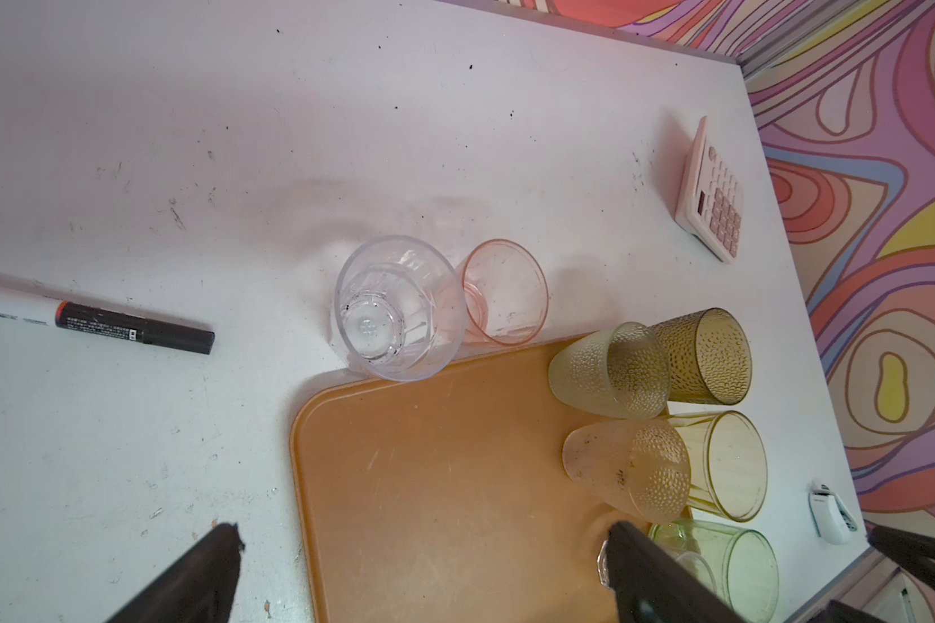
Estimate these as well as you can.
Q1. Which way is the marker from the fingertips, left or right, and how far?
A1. 0.217m to the left.

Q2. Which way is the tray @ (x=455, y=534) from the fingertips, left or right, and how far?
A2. 0.029m to the right.

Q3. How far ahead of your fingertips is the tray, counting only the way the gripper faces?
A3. 0.144m.

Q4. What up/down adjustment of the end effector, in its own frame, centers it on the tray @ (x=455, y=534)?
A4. 0.185m down.

